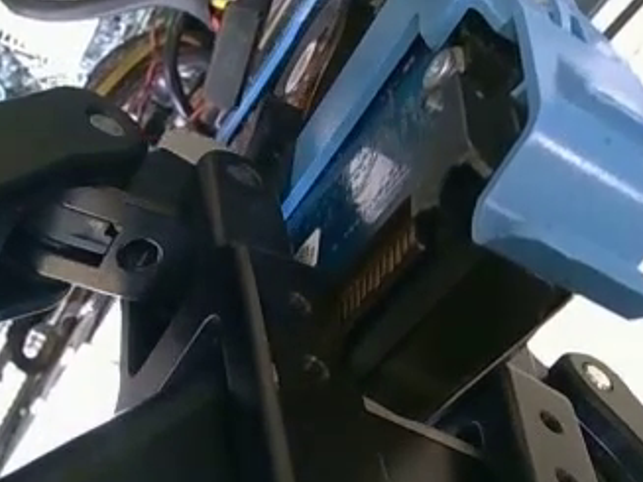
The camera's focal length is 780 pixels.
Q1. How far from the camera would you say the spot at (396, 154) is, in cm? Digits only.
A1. 11.4

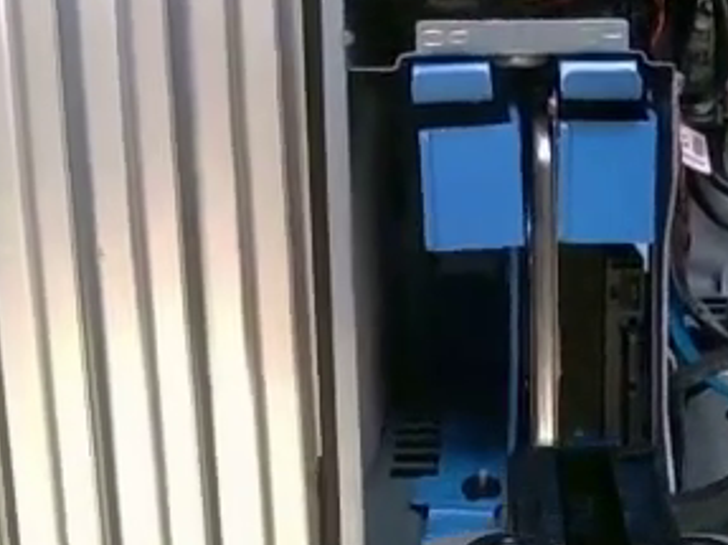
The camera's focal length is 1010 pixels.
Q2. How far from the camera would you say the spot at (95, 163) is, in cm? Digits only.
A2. 37.7

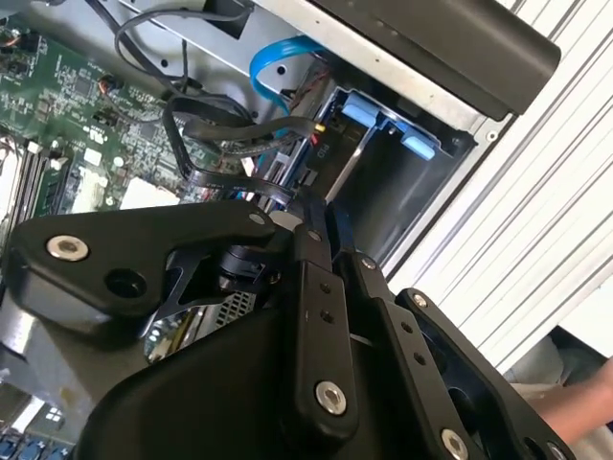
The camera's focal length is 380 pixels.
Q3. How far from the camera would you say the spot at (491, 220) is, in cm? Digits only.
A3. 36.7

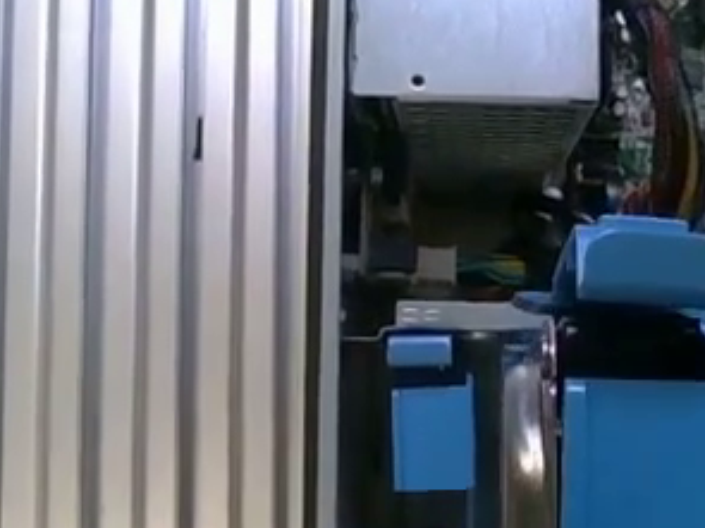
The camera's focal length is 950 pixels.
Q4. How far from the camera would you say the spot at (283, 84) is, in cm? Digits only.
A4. 41.7

